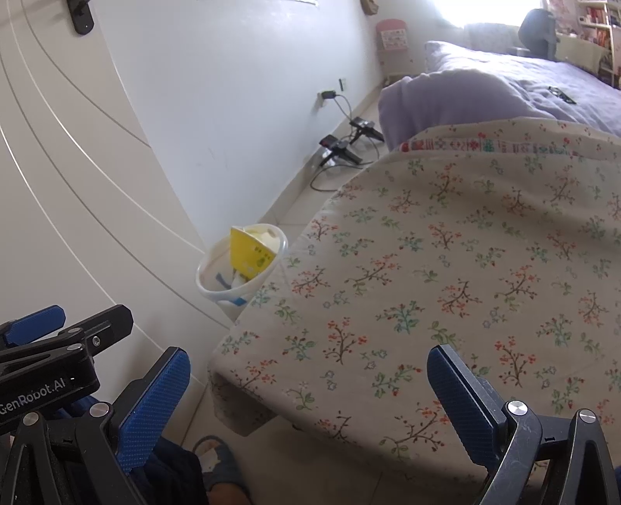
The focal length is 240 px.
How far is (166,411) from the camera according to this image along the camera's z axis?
7.0 cm

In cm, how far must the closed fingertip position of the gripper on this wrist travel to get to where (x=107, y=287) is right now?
44.4

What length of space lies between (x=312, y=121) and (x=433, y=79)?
38.18 inches

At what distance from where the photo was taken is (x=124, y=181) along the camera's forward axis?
362 millimetres

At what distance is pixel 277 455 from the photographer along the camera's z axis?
1.442 ft

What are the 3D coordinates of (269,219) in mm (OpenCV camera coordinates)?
(-192, -162, 966)

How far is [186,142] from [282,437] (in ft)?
2.64

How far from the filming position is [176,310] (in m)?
0.50

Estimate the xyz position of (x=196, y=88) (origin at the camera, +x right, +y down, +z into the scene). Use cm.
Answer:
(-36.8, -52.0, 56.7)

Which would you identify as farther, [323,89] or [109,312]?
[323,89]

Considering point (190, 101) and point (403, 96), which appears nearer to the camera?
point (403, 96)

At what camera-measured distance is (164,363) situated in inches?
3.12

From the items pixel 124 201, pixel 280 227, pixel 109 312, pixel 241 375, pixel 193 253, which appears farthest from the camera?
pixel 280 227

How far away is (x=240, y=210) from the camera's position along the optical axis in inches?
32.46

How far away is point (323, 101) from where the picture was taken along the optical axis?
47.85 inches

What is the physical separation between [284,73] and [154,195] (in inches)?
34.18

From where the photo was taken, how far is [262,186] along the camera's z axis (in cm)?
91.0

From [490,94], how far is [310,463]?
0.77 m

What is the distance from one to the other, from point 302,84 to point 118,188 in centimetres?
104.2

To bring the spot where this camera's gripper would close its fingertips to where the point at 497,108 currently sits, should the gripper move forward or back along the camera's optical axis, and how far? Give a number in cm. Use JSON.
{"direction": "forward", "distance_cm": 13.8}

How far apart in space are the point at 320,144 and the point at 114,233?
1121 mm

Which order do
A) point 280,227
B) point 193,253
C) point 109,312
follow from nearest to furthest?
point 109,312 < point 193,253 < point 280,227

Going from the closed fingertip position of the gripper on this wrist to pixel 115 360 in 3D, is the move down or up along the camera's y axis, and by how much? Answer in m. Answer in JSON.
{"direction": "down", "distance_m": 0.160}

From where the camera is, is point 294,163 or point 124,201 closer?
point 124,201

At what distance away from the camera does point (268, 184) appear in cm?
93.9

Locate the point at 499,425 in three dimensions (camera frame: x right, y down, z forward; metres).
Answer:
(0.054, 0.049, 0.049)

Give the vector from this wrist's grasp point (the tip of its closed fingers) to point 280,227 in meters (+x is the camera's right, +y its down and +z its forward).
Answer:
(-0.159, -0.176, 0.905)
